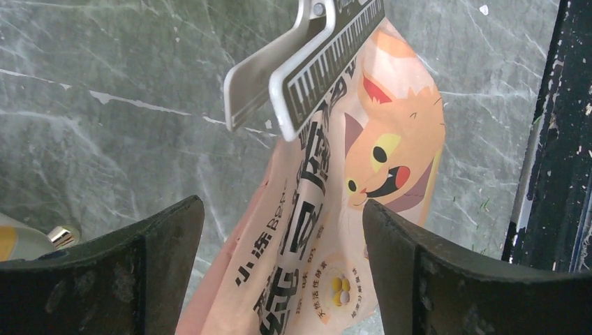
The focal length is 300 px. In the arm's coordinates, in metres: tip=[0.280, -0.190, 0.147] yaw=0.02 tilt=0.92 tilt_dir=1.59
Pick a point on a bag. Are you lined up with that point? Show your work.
Bag: at (379, 101)
Where the gripper would land if it went straight down: (288, 192)
Offset right in the picture: about 0.056 m
Offset up in the picture: about 0.059 m
Picture right, in the arm's axes = (cos(yaw), sin(yaw)) = (cos(0.02), sin(0.02)) = (1.000, 0.020)
Picture up, in the arm's axes = (-sin(yaw), cos(yaw)) = (-0.020, 1.000)
Move = offset right * picture right + offset up * picture up = 0.056 * (1.000, 0.020) + 0.059 * (-0.020, 1.000) = (0.055, 0.060) m
Target = tip + move = (0.280, -0.190) + (0.055, 0.060) = (0.335, -0.130) m
Length of the move = sqrt(0.055^2 + 0.060^2) = 0.081 m
Lined up (within 0.02 m)? 0.081 >= 0.02, so no
